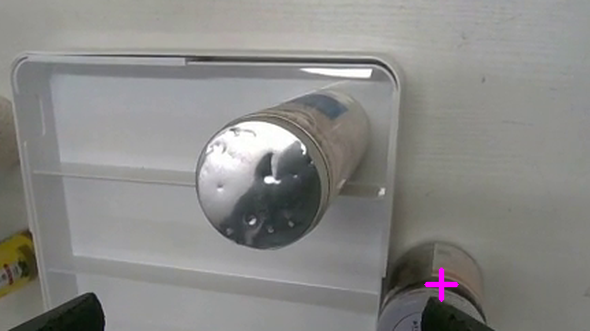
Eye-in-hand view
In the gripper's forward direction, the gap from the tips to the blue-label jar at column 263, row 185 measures 82 millimeters.
